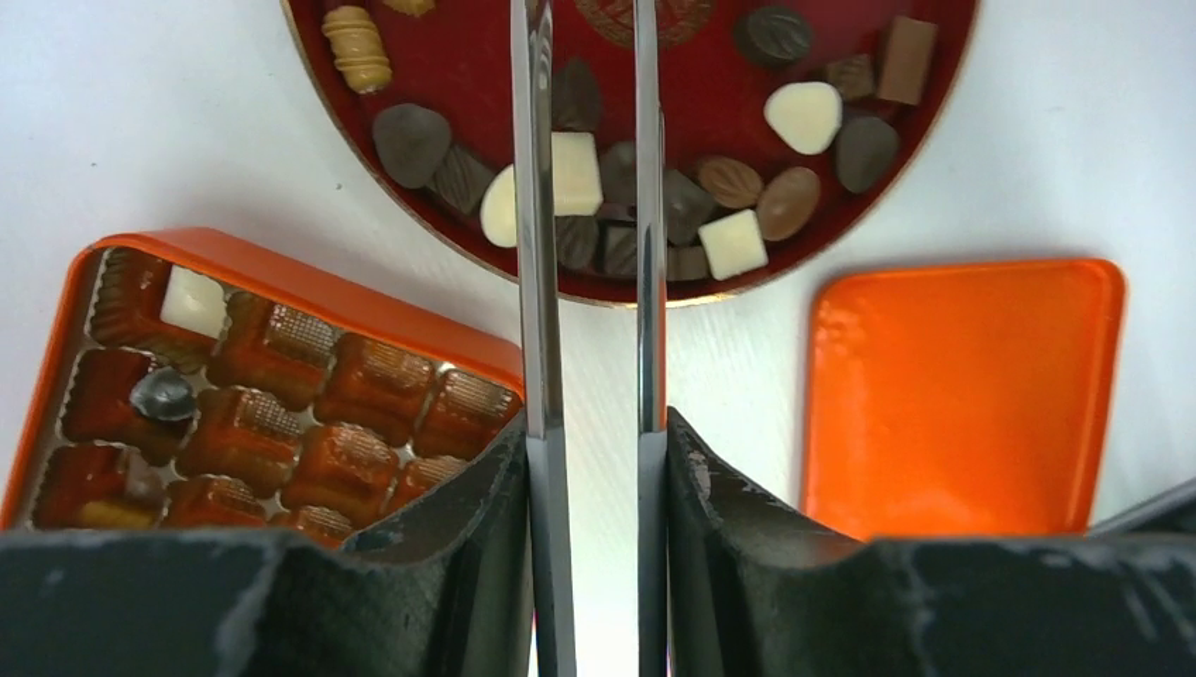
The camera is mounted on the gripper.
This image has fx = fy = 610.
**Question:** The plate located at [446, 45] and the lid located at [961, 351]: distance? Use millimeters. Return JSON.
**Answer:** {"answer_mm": 309}

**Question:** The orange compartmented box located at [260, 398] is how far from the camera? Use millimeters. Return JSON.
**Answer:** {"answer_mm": 277}

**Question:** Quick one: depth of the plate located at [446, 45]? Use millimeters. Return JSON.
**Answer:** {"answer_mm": 266}

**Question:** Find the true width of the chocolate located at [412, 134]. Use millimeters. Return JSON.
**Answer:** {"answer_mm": 31}

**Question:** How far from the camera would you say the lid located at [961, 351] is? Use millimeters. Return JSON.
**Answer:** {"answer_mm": 338}

